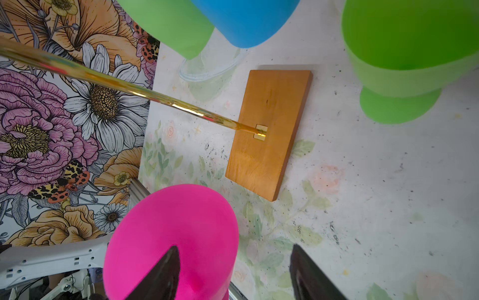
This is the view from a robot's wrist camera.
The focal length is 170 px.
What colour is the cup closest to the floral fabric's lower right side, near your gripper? That cup is bright pink.
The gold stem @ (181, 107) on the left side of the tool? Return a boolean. True
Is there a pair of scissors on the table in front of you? No, there isn't.
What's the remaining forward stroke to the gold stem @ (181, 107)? Still 12.9 centimeters.
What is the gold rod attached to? The gold rod is attached to the rectangular wooden block.
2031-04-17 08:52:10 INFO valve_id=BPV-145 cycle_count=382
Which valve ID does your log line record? The log line records valve ID BPV-145.
